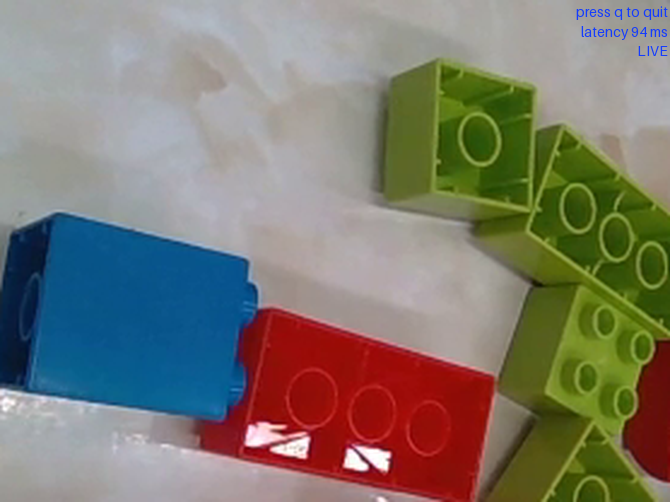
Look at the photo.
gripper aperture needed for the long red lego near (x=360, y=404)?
Approximately 3.1 centimeters.
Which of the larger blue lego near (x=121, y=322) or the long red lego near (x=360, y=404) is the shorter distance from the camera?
The larger blue lego.
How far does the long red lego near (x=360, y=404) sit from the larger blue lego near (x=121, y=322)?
Approximately 6.1 centimeters.
